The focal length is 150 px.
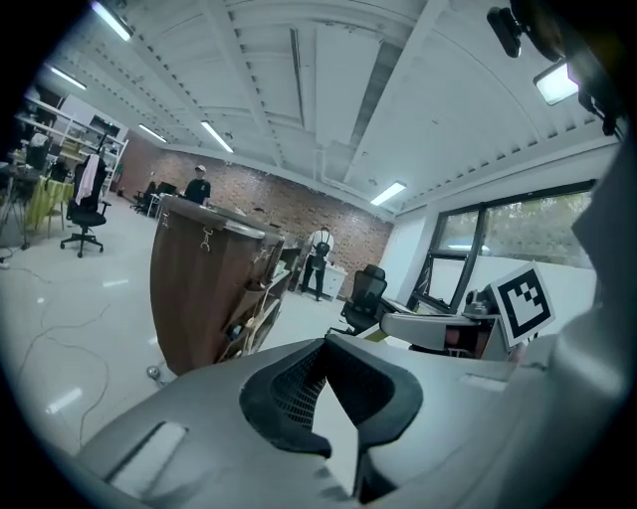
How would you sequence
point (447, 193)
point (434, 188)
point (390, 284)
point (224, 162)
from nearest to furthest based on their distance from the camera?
point (447, 193), point (434, 188), point (390, 284), point (224, 162)

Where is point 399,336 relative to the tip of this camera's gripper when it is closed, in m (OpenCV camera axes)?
(0.085, 0.042, 0.043)

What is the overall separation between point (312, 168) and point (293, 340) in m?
3.63

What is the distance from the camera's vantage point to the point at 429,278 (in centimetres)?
241.2

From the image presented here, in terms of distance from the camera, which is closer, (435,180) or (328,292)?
(435,180)

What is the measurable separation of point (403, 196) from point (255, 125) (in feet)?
11.49

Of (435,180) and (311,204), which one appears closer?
(435,180)

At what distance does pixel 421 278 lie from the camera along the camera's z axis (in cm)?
247.2

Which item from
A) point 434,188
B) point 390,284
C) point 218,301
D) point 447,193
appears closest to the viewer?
point 218,301

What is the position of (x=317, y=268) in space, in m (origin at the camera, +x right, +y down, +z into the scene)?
(-0.071, 0.257, 2.856)

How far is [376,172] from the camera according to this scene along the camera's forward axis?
2578 mm

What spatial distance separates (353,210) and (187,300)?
12.322 ft

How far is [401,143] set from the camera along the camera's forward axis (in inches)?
64.81

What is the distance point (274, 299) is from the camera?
1298mm

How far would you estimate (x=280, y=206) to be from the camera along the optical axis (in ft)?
11.80

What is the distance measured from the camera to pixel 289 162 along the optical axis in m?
3.54

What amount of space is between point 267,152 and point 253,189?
1016mm

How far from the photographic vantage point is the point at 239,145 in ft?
10.16

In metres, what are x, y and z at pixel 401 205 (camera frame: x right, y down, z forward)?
(2.060, -1.286, 3.455)

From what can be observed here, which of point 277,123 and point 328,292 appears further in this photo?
point 328,292

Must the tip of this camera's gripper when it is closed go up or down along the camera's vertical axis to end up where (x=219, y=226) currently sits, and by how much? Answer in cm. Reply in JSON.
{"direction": "up", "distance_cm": 12.2}

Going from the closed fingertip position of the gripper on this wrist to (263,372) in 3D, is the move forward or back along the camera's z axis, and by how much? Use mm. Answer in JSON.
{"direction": "back", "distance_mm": 49}

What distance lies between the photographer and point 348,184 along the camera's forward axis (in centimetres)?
339.5

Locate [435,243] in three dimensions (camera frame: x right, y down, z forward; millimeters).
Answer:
(2193, -240, 2463)

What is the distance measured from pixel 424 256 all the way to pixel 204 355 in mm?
3207

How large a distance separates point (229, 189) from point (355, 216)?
3457 millimetres

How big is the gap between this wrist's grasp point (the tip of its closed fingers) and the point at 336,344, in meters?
0.02
